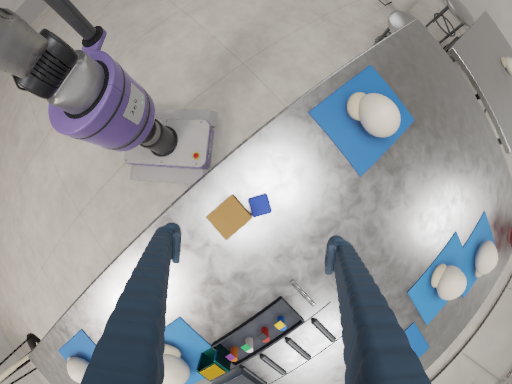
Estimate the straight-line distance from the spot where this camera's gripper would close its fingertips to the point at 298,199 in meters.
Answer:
0.445

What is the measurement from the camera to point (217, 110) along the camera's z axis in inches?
61.31

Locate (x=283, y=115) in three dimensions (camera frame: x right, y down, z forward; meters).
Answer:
(0.089, -0.249, 0.715)

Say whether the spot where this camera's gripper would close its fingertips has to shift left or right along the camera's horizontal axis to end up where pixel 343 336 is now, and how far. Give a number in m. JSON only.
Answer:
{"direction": "right", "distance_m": 0.054}

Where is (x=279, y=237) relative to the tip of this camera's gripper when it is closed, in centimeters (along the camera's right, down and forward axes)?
(7.7, 7.0, 41.9)

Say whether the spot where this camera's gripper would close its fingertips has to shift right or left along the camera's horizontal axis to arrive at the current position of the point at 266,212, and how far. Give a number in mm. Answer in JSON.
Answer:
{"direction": "right", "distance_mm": 34}

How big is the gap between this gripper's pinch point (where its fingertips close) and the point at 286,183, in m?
0.443

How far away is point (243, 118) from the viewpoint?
1562 mm

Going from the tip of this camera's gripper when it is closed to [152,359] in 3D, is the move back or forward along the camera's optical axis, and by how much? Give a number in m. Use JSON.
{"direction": "back", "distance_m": 0.239}

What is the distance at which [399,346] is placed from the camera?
0.063 meters

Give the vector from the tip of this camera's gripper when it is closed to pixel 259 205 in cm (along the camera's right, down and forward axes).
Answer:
(1.3, -3.4, 37.2)

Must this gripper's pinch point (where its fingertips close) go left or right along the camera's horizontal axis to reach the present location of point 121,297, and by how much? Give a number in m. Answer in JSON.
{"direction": "left", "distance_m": 0.060}

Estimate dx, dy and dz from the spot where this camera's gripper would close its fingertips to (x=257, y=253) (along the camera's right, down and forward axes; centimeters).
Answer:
(0.8, 12.2, 41.7)

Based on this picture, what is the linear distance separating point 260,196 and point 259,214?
0.172 ft

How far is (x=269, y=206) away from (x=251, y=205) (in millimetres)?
53

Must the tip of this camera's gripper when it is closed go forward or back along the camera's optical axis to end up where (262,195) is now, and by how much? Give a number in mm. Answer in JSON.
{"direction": "forward", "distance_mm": 373}

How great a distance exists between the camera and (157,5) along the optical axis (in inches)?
60.85

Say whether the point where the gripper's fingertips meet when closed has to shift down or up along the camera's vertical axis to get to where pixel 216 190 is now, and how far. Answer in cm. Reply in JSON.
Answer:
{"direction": "up", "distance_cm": 7.8}

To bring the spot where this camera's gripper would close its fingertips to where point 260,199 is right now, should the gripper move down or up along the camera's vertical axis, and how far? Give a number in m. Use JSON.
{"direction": "up", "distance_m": 0.052}

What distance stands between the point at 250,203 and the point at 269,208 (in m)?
0.057
